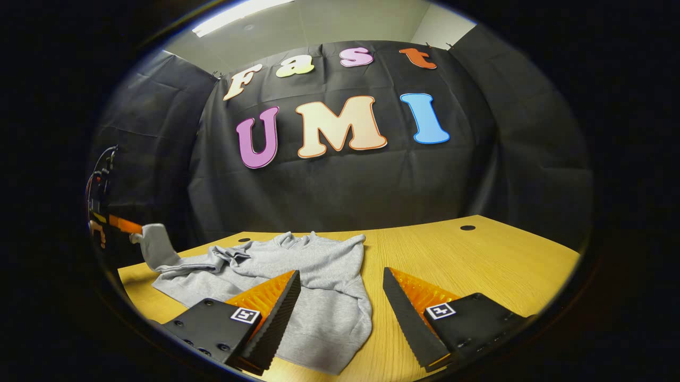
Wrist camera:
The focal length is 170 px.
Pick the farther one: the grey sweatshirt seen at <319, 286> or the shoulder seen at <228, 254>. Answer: The shoulder
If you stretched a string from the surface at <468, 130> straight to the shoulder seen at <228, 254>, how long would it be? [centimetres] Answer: Approximately 108 centimetres
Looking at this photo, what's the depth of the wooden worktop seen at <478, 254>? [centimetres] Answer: Approximately 28 centimetres
